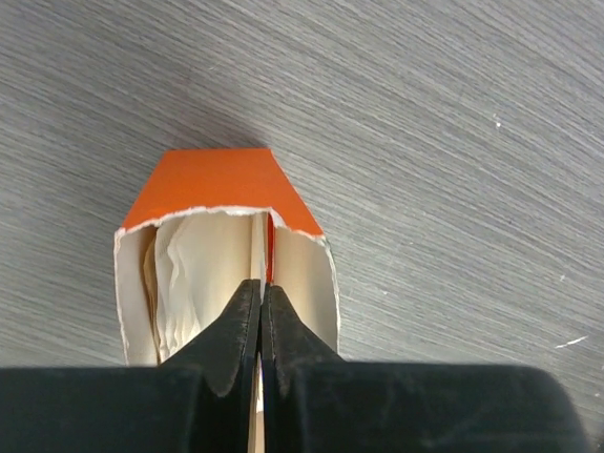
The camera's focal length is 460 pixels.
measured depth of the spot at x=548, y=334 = 33 cm
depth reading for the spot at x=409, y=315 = 29 cm
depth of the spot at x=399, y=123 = 25 cm
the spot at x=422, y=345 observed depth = 30 cm
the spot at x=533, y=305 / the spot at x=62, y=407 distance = 34 cm
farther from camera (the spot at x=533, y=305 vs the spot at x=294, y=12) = The spot at x=533, y=305
